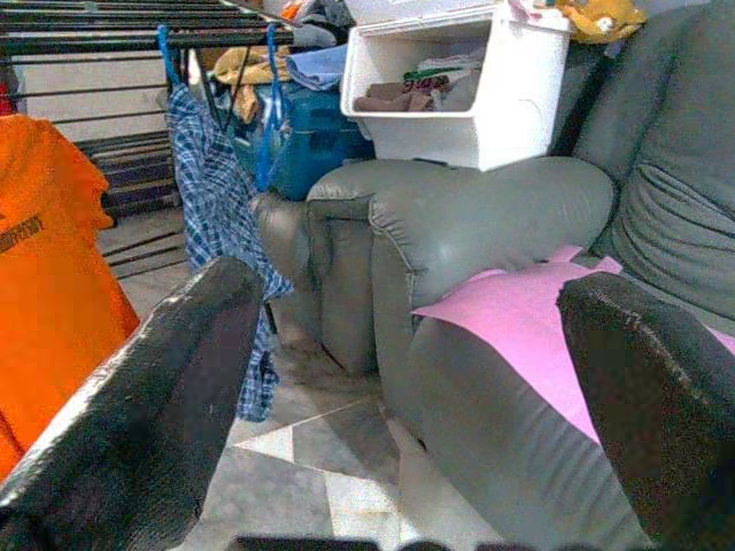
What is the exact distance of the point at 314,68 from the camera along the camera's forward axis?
1.132 m

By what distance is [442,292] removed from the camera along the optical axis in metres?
0.765

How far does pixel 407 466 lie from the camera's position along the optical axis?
100.4 cm

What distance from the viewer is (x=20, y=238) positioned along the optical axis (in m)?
0.550

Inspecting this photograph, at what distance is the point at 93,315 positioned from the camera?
69.2cm

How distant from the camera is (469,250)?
785mm

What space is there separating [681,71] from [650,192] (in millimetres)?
257

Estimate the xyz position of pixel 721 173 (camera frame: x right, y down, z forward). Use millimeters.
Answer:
(650, -178, 846)

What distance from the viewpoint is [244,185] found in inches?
27.71

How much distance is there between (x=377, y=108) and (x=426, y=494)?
0.826 meters

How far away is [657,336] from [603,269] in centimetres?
87.4

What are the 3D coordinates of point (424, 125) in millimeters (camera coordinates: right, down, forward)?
(113, -299, 949)

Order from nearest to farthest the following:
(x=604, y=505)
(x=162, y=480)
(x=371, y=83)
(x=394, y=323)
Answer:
1. (x=162, y=480)
2. (x=604, y=505)
3. (x=394, y=323)
4. (x=371, y=83)

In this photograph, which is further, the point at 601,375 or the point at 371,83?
the point at 371,83

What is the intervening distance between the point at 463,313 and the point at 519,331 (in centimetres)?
8.5

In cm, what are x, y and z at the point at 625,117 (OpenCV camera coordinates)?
(58.5, -35.0, 104.8)

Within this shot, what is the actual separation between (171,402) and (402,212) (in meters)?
0.757

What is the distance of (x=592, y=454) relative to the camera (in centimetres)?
53.9

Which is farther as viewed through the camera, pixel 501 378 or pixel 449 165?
pixel 449 165

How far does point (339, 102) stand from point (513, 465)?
847 millimetres

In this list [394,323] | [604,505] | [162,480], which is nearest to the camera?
[162,480]

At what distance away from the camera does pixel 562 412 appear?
0.559m
